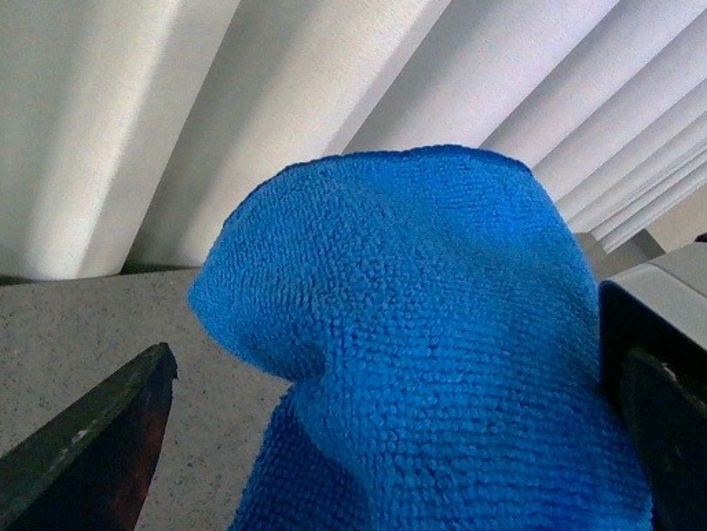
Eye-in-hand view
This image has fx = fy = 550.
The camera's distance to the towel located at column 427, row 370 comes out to ten centimetres.
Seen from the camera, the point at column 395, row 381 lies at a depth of nine centimetres.
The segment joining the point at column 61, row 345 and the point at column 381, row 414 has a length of forty-two centimetres.
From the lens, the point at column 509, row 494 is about nine centimetres away.
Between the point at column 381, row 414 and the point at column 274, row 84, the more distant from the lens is the point at column 274, row 84.
